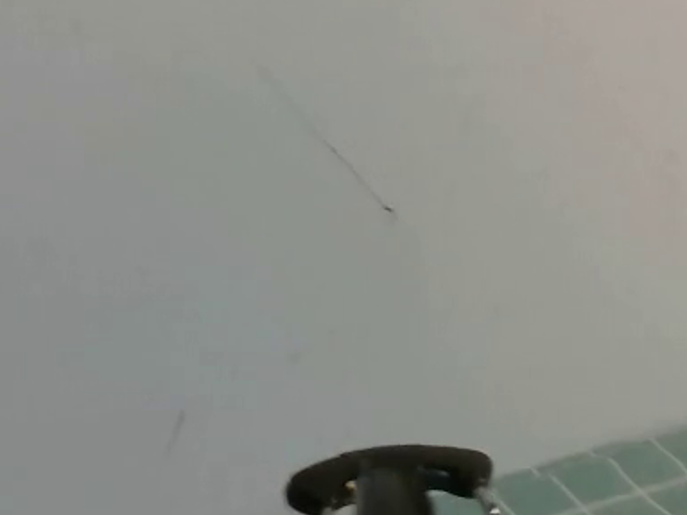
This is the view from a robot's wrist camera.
Identify whichever of point (404, 289) and point (201, 60) lies farther from the camera. Return JSON. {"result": "point (404, 289)"}
Based on this photo, what's the distance between point (81, 117) and point (356, 356)? I need it in mm. Return JSON. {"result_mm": 228}
How far is it from point (404, 289) over to point (474, 302)? I need it in mm. Return JSON. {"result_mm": 59}
What's the distance from my viewpoint to point (474, 302)? I need it in mm. Return JSON. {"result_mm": 670}
As seen in the photo, which lies farther from the camera: point (356, 356) or point (650, 514)? Return JSON. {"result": "point (650, 514)"}
